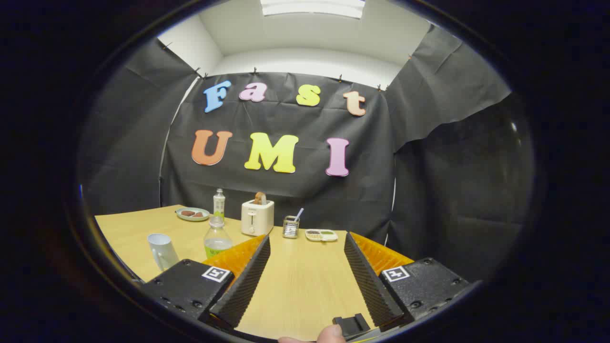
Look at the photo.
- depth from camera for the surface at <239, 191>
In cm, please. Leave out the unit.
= 90.8
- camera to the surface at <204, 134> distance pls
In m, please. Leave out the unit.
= 0.918
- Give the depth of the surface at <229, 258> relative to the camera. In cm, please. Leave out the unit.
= 8.6
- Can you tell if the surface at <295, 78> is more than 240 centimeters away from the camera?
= no
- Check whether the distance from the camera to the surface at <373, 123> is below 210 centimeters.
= yes
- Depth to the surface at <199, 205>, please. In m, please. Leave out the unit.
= 0.836
